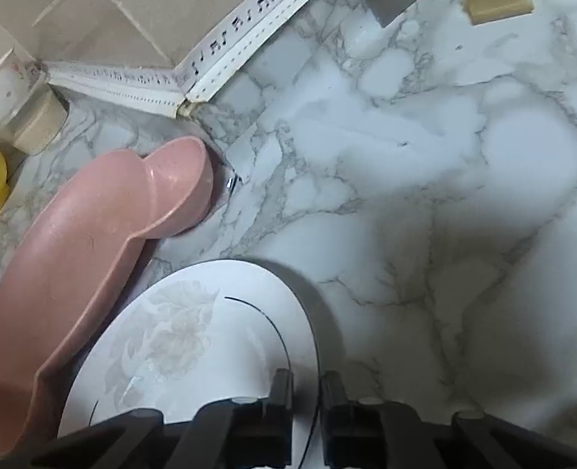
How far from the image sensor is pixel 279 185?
26.9cm

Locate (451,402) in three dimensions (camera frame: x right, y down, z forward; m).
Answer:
(0.061, 0.062, 0.158)

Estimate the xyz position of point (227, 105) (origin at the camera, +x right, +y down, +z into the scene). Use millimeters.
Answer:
(-37, -78, 269)

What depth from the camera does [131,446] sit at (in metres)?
0.075

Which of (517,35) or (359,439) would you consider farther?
(517,35)

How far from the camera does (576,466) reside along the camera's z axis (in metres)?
0.058

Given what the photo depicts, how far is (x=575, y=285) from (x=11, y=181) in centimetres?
65.9

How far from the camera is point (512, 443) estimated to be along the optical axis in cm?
7.3

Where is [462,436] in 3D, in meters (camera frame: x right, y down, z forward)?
(0.033, 0.038, 0.078)

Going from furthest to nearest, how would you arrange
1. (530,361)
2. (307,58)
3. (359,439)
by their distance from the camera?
1. (307,58)
2. (530,361)
3. (359,439)

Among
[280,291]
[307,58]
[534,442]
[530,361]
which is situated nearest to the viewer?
[534,442]

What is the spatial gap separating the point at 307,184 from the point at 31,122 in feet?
1.489

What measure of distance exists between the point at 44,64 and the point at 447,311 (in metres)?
0.607

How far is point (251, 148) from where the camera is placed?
29.1 cm

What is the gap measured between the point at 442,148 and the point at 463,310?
9.0 cm

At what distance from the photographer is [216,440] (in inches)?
3.10

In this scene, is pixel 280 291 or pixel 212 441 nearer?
pixel 212 441

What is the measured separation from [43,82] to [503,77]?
0.541 meters

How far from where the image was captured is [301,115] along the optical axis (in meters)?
0.296

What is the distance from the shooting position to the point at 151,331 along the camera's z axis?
0.219 m

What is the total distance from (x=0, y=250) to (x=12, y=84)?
206mm

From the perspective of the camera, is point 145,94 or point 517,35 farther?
point 145,94

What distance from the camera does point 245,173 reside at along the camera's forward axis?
28.9 cm
